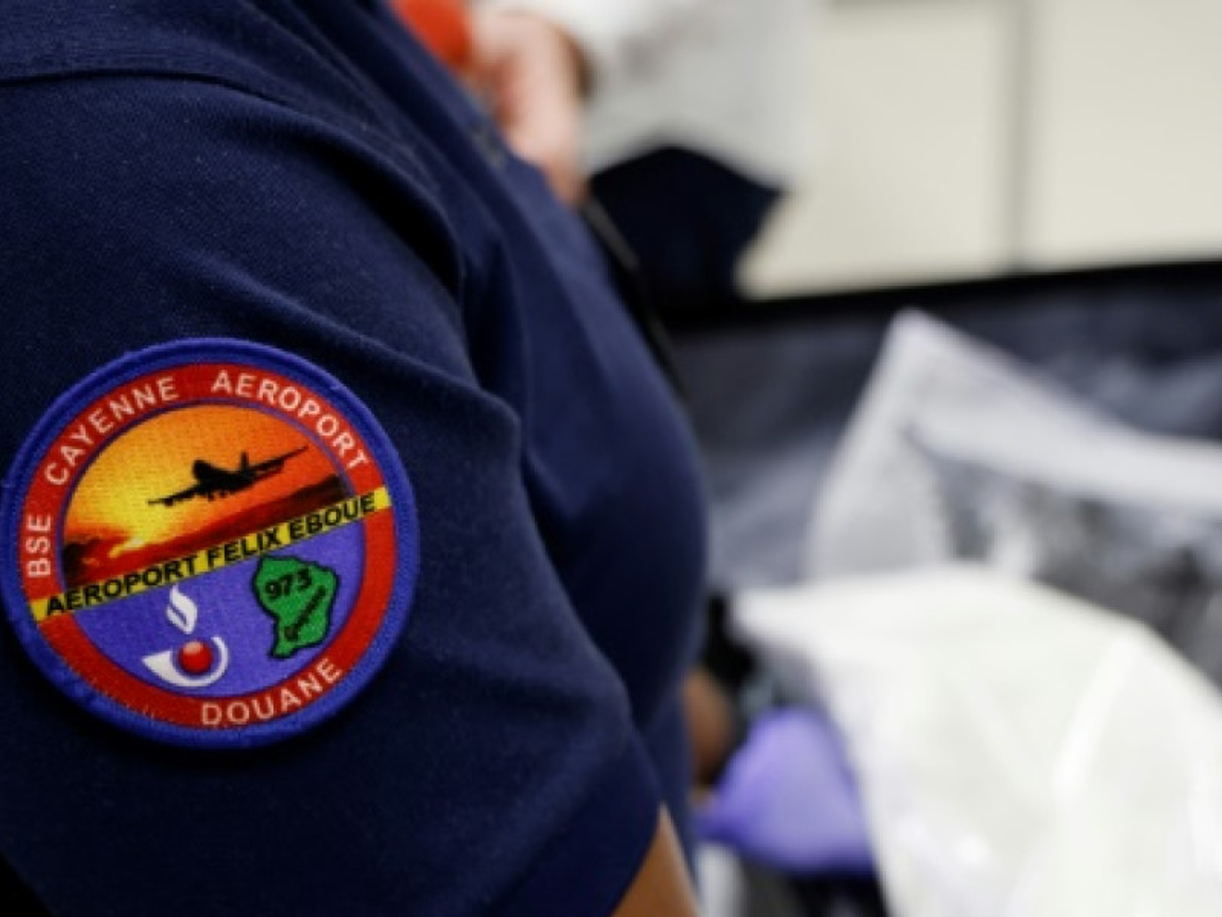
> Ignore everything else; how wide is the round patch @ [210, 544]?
9.0 cm
